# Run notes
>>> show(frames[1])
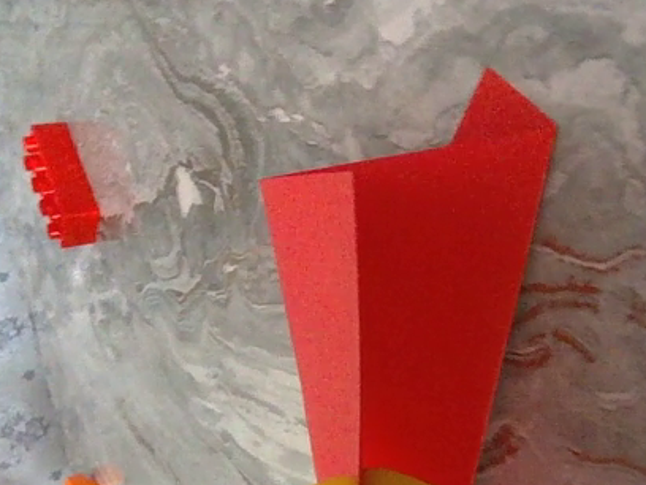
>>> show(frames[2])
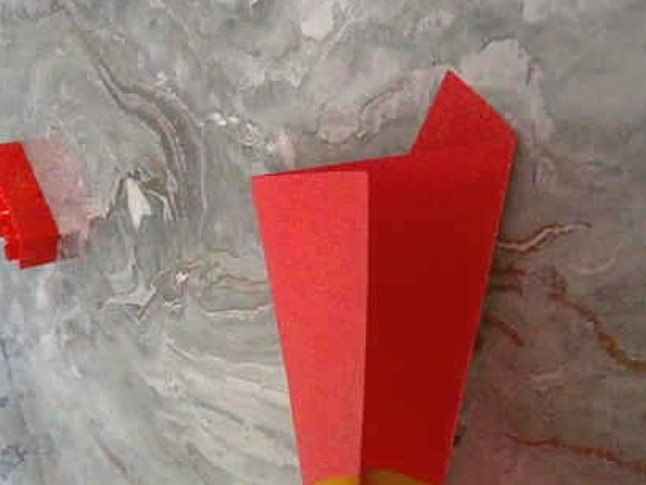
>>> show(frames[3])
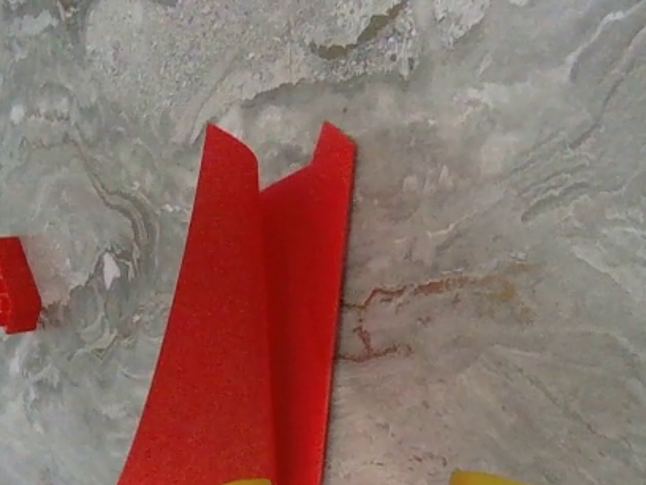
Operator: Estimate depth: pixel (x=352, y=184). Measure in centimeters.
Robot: From the look of it, pixel (x=352, y=184) is 18.1 cm from the camera.
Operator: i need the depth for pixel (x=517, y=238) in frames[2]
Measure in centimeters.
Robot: Relative to the camera, pixel (x=517, y=238) in frames[2] sits at a depth of 9.5 cm.
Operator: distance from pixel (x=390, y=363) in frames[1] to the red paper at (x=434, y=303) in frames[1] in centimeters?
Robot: The estimated distance from the red paper at (x=434, y=303) in frames[1] to pixel (x=390, y=363) in frames[1] is 1.2 cm.
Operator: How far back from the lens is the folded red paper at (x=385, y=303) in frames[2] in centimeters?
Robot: The estimated depth of the folded red paper at (x=385, y=303) in frames[2] from the camera is 9.5 cm.
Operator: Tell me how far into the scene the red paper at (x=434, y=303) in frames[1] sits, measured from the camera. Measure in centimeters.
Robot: The camera sees the red paper at (x=434, y=303) in frames[1] at a depth of 9.9 cm.
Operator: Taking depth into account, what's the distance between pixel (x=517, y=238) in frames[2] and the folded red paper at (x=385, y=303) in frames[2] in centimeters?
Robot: A string stretched from pixel (x=517, y=238) in frames[2] to the folded red paper at (x=385, y=303) in frames[2] would measure 2.3 cm.
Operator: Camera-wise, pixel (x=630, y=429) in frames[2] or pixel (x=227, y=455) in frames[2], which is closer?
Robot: Comparing pixel (x=630, y=429) in frames[2] and pixel (x=227, y=455) in frames[2], the smaller distance from the camera belongs to pixel (x=630, y=429) in frames[2].
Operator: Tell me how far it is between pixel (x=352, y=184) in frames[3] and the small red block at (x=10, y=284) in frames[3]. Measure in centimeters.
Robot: From pixel (x=352, y=184) in frames[3] to the small red block at (x=10, y=284) in frames[3] it is 33.2 cm.
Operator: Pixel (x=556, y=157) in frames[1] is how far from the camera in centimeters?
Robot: Pixel (x=556, y=157) in frames[1] has a depth from the camera of 9.7 cm.
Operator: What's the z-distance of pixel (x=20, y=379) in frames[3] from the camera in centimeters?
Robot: Pixel (x=20, y=379) in frames[3] is at a depth of 48.9 cm.
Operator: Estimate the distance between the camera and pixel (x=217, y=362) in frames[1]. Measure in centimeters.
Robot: The scene depth at pixel (x=217, y=362) in frames[1] is 24.0 cm.
